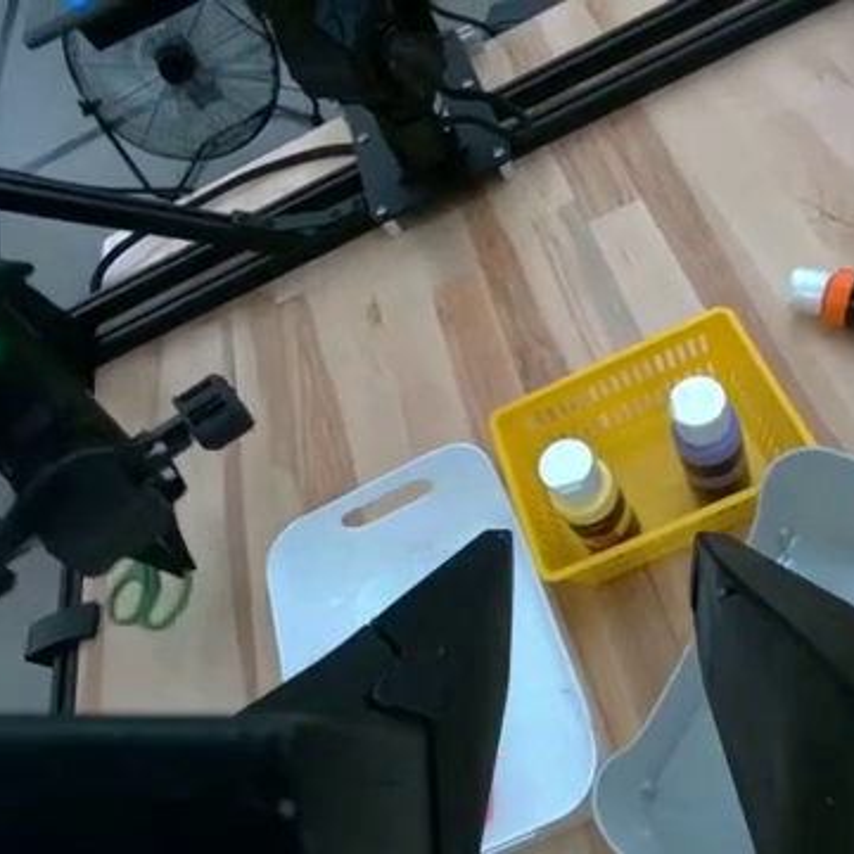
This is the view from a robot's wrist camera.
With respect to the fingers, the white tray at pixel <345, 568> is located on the left.
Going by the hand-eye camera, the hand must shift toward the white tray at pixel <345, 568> down.
